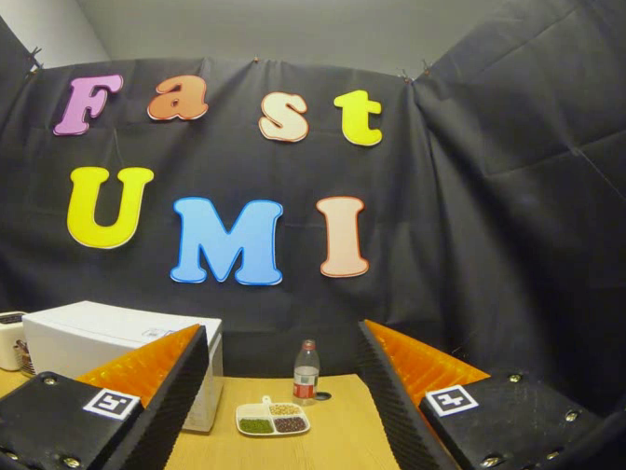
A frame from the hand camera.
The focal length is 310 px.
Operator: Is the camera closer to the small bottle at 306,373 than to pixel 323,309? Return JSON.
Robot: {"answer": true}
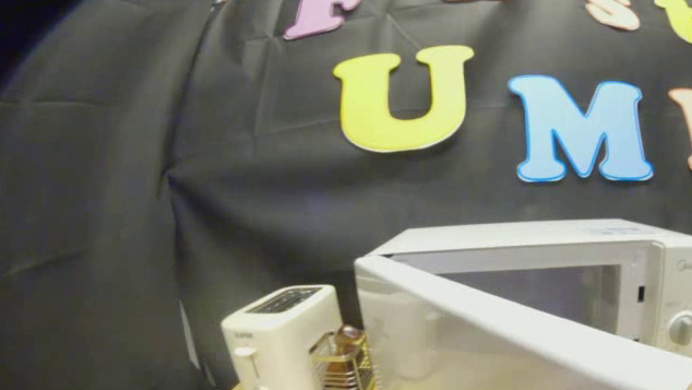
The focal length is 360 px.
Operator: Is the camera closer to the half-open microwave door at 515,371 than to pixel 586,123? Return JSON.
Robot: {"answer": true}
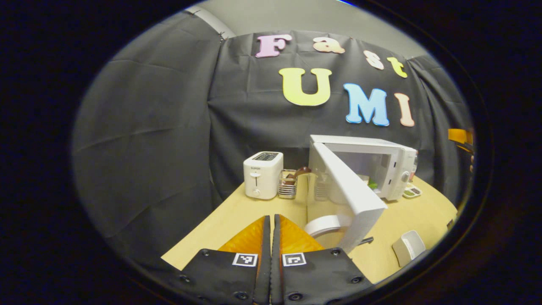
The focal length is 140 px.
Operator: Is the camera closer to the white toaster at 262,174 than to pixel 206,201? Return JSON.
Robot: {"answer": true}
